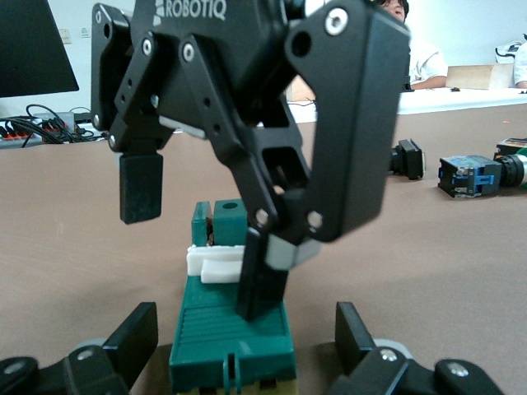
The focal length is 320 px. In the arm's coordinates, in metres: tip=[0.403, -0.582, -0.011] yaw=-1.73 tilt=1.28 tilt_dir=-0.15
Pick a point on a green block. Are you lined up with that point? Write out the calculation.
Green block: pixel (229, 220)
Spot straight below the gripper: (246, 321)
Offset right in the picture ≈ -0.006 m
Offset up in the picture ≈ 0.023 m
Picture right, in the arm's axes = (cos(yaw), sin(yaw)) = (cos(-1.73), sin(-1.73)) = (-0.159, -0.987)
Picture up, in the arm's axes = (-sin(yaw), cos(yaw)) = (0.987, -0.159)
Move = offset right * picture right + offset up * picture up = -0.006 * (-0.159, -0.987) + 0.023 * (0.987, -0.159) = (0.024, 0.002) m
Target = tip + move = (0.403, -0.582) + (0.024, 0.002) = (0.427, -0.580) m
Length of the move = sqrt(0.024^2 + 0.002^2) = 0.024 m
Lined up (within 0.02 m)? 0.024 >= 0.02, so no
